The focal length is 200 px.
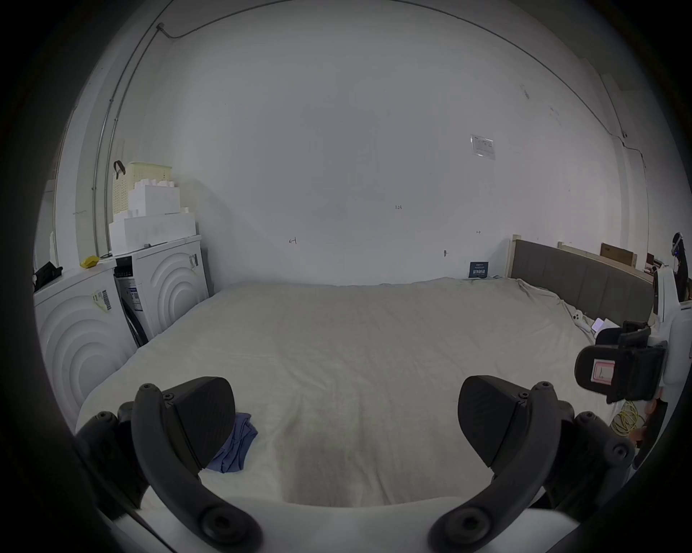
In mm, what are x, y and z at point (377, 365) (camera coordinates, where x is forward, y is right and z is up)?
(519, 85, -241)

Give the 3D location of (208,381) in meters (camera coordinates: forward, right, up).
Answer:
(0.067, -0.059, -0.045)

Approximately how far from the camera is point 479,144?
3.423 ft

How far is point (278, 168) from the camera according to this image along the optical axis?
3.497 feet

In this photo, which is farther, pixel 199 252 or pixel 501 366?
pixel 199 252

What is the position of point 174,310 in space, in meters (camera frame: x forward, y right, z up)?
(0.793, -0.873, -0.170)

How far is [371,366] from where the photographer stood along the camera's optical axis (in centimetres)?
51.6

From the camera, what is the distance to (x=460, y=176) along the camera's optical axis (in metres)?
1.11

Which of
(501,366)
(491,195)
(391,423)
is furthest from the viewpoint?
(491,195)

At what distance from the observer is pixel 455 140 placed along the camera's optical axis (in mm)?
1042

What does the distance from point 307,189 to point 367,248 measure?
0.50 metres

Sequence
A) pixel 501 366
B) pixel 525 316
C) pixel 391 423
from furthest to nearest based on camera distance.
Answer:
pixel 525 316, pixel 501 366, pixel 391 423

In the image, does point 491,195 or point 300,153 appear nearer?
point 300,153

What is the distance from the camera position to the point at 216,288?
1.26 metres

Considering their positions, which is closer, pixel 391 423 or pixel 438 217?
pixel 391 423

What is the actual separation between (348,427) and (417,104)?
64.00 inches

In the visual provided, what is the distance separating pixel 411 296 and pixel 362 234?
0.46 meters

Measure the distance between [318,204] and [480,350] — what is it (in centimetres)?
107.2

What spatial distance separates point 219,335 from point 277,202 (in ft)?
2.72

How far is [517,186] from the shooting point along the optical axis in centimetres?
112.0

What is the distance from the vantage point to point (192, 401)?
52 mm

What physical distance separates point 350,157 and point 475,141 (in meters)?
0.92

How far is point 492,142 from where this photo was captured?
103.1cm
